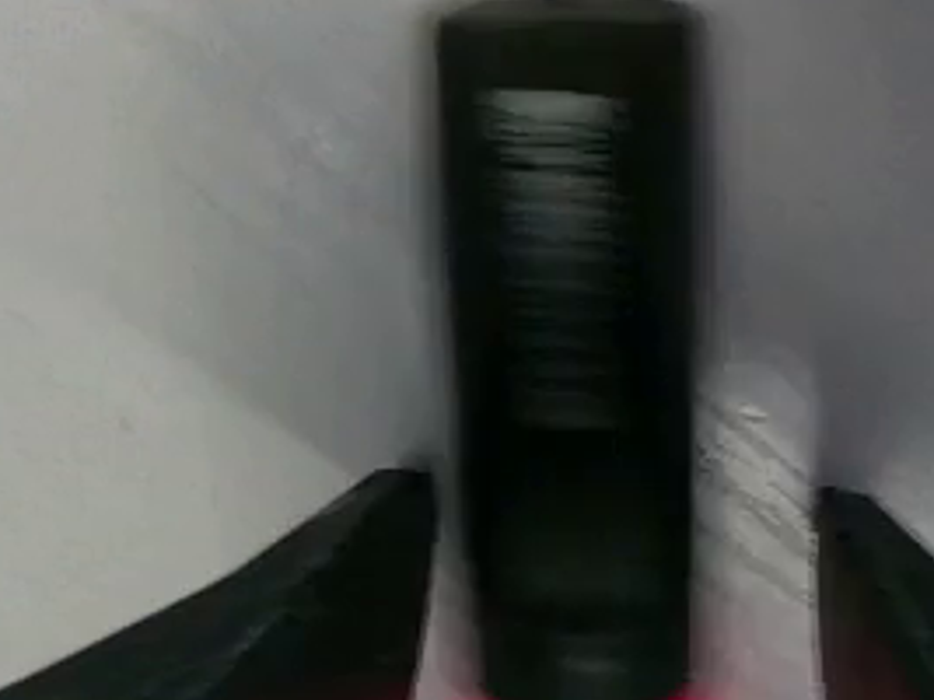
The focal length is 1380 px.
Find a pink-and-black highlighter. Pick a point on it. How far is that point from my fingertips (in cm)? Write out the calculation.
Where the fingertips would meet: pixel (612, 513), depth ~ 14.9 cm
Pink-and-black highlighter: pixel (564, 92), depth ~ 11.8 cm
Forward = object depth - fingertip depth = 11.8 - 14.9 = -3.1 cm
Right of the fingertips ~ -0.3 cm
Down from the fingertips ~ -4.0 cm
Straight-line distance = sqrt(forward**2 + right**2 + down**2) = sqrt((-3.1)**2 + (-0.3)**2 + (-4.0)**2) = 5.1 cm
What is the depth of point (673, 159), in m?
0.122
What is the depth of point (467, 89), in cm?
12.0
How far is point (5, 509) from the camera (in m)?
0.154
